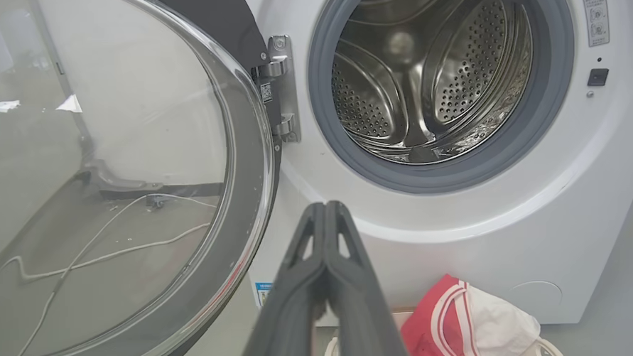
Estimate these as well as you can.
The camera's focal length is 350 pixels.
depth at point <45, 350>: 11 inches
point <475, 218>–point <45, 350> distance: 21 inches
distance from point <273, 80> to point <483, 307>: 18 inches
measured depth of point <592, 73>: 17 inches
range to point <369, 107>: 34 inches
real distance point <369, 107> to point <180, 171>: 24 inches
